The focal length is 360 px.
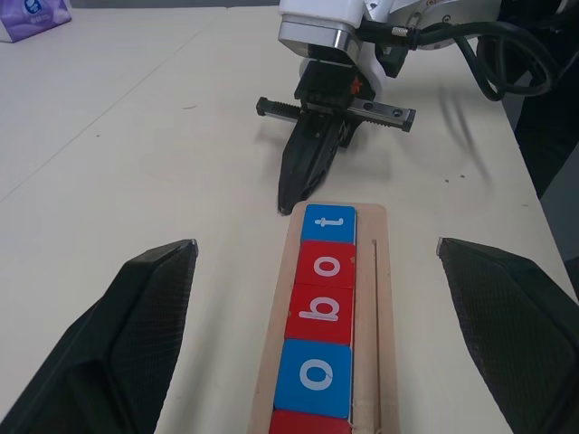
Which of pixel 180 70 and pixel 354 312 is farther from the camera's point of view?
pixel 180 70

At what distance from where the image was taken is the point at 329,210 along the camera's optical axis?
8.25 inches

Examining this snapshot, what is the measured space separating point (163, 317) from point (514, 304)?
7.4cm

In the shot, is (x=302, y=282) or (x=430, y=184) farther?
(x=430, y=184)

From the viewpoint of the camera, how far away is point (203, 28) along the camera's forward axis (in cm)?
55.0

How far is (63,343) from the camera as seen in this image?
6.1 cm

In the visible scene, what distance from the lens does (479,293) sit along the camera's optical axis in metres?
0.08

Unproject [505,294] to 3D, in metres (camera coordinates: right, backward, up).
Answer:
(0.045, -0.074, -0.016)

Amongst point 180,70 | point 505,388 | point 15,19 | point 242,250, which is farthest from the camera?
point 15,19

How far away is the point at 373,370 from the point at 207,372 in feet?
0.25

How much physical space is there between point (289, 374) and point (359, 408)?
1.18 inches

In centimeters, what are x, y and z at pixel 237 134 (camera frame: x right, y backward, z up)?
(-4.6, -30.6, 7.3)

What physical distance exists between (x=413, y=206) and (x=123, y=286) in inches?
8.03

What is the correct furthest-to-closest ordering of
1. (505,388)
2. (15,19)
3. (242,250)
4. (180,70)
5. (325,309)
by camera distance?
1. (15,19)
2. (180,70)
3. (242,250)
4. (325,309)
5. (505,388)

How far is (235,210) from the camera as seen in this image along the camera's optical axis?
0.777ft

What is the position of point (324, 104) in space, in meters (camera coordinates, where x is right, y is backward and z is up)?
(0.023, -0.240, 0.078)

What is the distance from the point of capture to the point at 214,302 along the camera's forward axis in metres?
0.19

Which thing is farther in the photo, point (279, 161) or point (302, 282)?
point (279, 161)

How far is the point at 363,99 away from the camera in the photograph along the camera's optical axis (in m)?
0.25

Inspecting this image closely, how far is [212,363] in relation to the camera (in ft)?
0.55

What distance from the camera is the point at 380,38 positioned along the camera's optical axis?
0.678ft

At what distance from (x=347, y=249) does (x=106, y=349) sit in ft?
0.47
